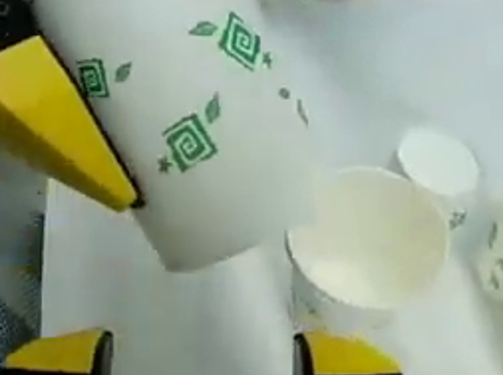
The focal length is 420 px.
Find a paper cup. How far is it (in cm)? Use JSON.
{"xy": [177, 86], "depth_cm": 8.7}
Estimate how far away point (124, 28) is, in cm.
8.7
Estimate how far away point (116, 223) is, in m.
0.291
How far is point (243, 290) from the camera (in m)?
0.245
